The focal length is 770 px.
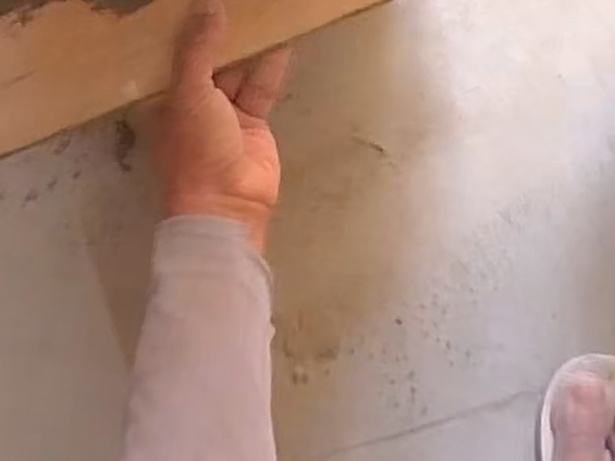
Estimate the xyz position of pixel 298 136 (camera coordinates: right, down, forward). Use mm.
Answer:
(-6, -63, 501)

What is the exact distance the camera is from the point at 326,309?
51.0 cm

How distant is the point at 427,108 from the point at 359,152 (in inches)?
2.04

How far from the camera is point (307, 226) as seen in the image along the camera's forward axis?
50.9 centimetres

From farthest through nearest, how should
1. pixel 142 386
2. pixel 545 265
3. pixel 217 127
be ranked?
pixel 545 265
pixel 217 127
pixel 142 386

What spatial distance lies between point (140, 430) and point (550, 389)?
0.27 m

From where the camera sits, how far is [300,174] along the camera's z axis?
506 mm

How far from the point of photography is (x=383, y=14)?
48.6 cm

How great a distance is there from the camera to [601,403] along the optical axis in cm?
47.8

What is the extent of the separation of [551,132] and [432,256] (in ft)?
0.35

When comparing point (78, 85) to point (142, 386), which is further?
point (78, 85)

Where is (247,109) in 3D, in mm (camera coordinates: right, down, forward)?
(-33, -68, 418)

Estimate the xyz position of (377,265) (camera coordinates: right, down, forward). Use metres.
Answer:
(0.044, 0.020, 0.507)

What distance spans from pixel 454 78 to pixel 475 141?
4.2 centimetres

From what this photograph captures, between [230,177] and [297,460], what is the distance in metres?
0.21

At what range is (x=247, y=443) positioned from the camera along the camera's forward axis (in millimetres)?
338

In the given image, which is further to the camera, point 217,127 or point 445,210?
point 445,210

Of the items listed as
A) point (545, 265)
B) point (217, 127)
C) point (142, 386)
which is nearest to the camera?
point (142, 386)

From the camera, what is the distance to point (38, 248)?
525mm

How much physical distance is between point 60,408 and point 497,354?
287 mm

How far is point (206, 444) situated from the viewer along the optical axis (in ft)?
1.08

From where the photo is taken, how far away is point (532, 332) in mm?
504
